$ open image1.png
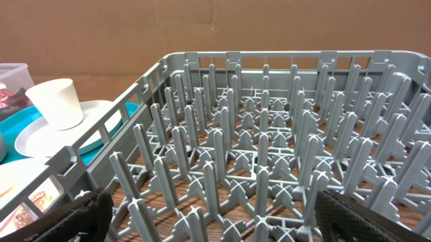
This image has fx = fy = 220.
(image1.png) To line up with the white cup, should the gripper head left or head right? left
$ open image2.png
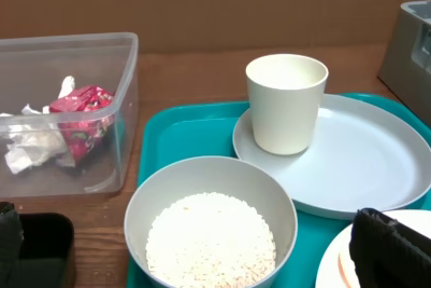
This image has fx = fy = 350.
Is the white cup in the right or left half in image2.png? right
